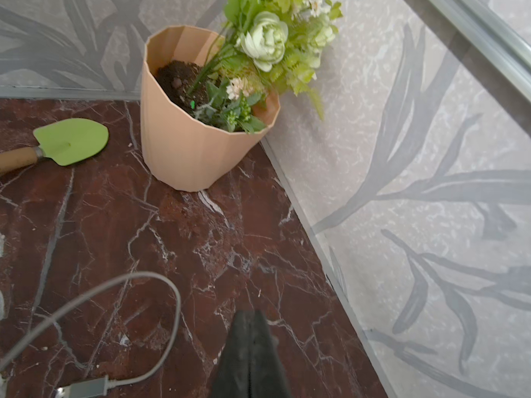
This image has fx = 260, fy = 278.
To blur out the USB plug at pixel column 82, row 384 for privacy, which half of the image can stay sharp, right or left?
right
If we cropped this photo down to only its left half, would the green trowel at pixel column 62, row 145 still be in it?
yes
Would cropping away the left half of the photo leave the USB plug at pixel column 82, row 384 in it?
no
